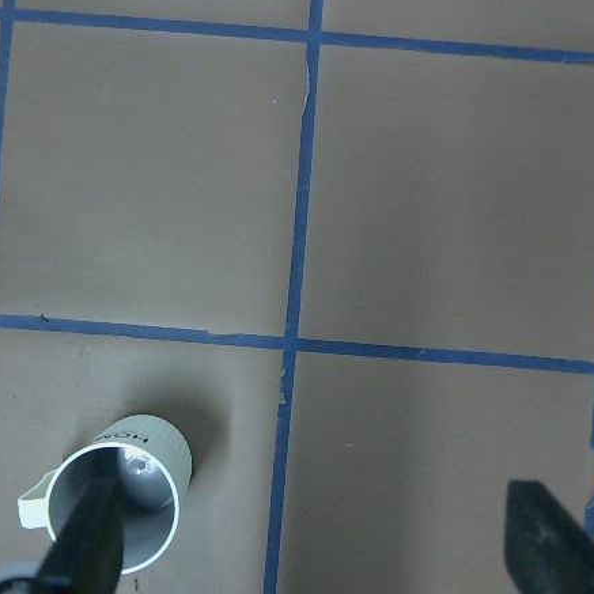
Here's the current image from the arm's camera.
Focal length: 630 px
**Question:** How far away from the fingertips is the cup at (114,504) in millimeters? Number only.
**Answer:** 50

